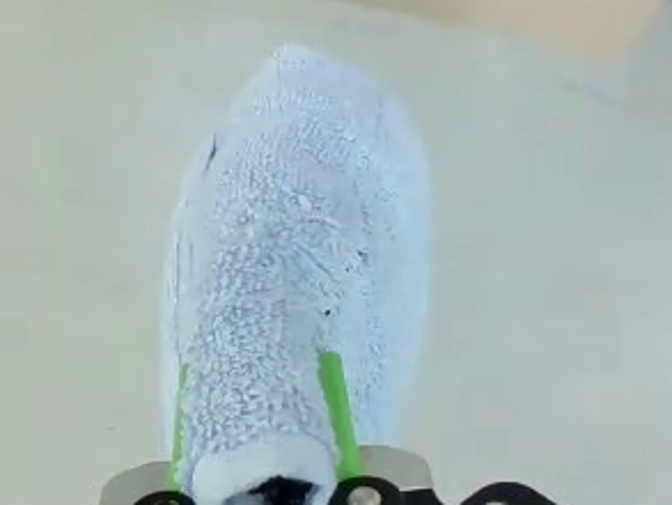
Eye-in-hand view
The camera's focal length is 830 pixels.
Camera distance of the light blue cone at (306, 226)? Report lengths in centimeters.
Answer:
16.7 cm
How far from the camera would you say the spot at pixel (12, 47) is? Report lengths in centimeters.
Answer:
127.5 cm
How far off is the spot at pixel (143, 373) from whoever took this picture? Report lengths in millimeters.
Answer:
1639 mm
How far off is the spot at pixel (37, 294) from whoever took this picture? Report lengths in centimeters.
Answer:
154.8 cm
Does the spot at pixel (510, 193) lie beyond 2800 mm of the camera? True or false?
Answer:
false
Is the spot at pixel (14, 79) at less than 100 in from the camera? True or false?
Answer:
true
